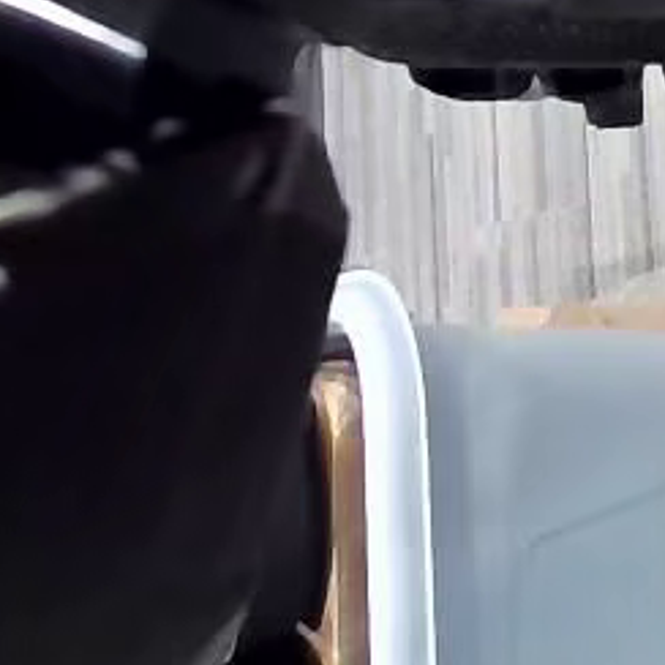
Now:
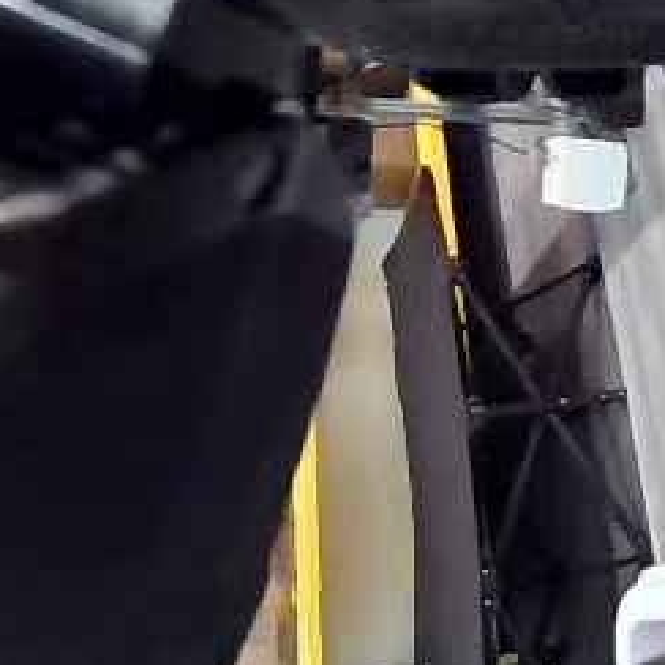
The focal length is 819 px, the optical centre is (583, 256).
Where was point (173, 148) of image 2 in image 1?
on the gripper
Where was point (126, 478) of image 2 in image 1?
on the gripper
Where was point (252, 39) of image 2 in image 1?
on the gripper
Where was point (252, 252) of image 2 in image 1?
on the gripper
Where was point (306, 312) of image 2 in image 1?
on the gripper
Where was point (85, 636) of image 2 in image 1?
on the gripper
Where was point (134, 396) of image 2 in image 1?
on the gripper
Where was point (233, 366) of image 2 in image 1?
on the gripper
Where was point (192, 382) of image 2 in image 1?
on the gripper
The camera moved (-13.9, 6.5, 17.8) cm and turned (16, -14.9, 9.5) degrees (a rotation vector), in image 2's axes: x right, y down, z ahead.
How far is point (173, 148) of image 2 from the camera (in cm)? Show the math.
Same point in image 1: it moves with the camera, so can't triangulate
Depth ≈ 6.0 cm
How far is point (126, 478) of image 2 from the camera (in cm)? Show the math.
Same point in image 1: it moves with the camera, so can't triangulate
Depth ≈ 6.5 cm
